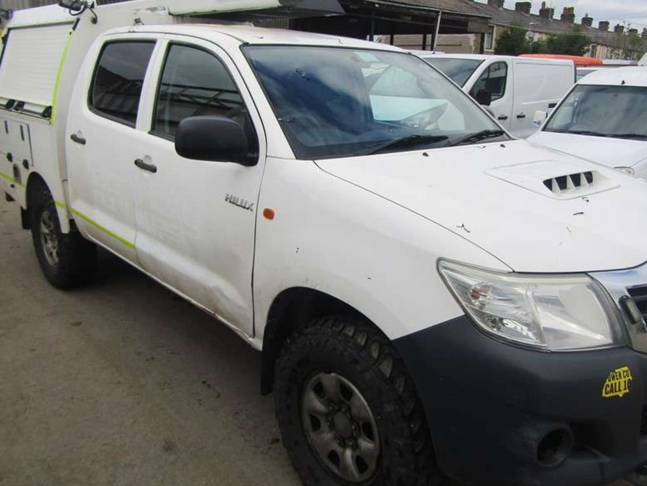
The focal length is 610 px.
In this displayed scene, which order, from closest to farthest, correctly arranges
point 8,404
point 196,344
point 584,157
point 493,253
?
1. point 493,253
2. point 8,404
3. point 196,344
4. point 584,157

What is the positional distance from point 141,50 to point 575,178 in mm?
2591

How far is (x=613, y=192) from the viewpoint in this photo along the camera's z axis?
262 centimetres

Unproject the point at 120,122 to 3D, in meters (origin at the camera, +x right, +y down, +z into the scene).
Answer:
(-1.22, -0.73, 3.73)

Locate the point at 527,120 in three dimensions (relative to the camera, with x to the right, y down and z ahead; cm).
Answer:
(340, -204, 1007)

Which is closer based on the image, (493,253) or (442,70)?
(493,253)

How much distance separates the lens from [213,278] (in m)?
3.02

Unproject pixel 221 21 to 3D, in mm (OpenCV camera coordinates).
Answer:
(-722, -1573, 4358)

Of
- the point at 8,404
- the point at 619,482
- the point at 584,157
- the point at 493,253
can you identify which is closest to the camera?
the point at 493,253

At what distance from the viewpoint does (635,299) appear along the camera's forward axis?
1.98 metres

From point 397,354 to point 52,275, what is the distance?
366 centimetres

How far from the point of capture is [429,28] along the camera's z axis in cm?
2673

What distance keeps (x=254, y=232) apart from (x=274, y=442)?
109 centimetres

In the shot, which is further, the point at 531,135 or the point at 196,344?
the point at 531,135

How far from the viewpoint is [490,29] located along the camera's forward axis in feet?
89.9

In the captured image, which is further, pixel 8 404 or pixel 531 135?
pixel 531 135

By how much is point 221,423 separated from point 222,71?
1.79 m

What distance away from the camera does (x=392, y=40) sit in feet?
98.9

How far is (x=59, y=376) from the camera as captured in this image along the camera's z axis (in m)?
3.63

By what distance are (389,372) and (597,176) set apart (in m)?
1.43

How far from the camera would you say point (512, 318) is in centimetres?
190

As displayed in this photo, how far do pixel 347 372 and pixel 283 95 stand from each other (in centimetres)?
134

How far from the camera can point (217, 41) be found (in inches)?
122
